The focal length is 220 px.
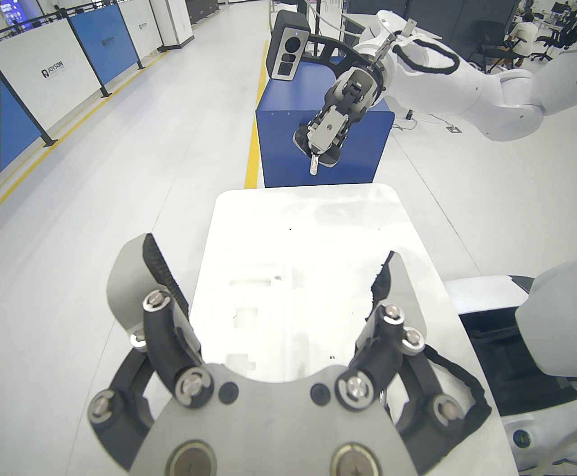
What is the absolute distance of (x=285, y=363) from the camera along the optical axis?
0.389 metres

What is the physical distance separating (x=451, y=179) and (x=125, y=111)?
3.854 metres

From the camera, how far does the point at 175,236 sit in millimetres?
1440

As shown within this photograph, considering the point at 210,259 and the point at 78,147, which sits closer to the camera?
the point at 210,259

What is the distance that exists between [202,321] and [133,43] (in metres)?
5.788

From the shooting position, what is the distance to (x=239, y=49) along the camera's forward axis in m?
4.163

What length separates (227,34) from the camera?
5.196 m

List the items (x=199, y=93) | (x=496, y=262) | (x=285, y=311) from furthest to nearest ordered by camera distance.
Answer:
(x=199, y=93) → (x=496, y=262) → (x=285, y=311)

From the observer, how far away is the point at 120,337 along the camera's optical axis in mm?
1056

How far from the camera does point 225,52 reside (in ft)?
13.500

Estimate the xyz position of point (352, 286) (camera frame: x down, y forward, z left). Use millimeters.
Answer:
(106, 513, -183)

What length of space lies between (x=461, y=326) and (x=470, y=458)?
23.4cm

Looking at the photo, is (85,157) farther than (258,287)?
Yes

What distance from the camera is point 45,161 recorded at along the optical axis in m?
2.191

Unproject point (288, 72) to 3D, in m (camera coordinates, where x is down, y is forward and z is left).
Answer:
(-0.214, 0.264, -0.016)

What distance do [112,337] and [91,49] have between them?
4279 mm

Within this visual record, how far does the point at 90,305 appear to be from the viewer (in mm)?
1164
